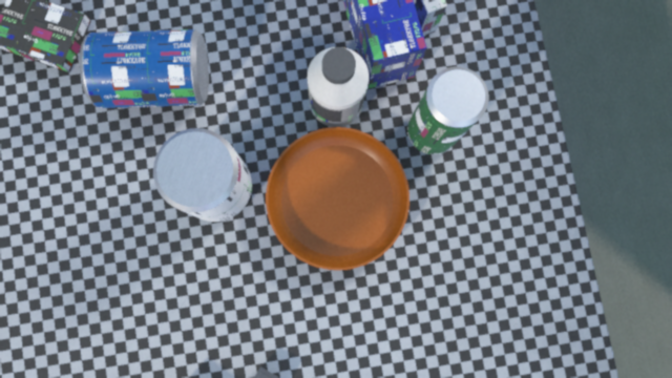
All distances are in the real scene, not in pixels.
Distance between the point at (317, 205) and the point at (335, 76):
0.153 m
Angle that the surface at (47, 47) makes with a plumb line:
90 deg
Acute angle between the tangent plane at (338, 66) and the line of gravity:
90 deg
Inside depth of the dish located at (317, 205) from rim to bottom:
0.020 m
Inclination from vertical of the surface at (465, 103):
90 deg
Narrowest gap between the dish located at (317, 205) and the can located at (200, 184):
0.017 m
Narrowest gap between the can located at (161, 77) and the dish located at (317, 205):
0.094 m
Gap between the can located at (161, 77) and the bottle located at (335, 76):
0.105 m
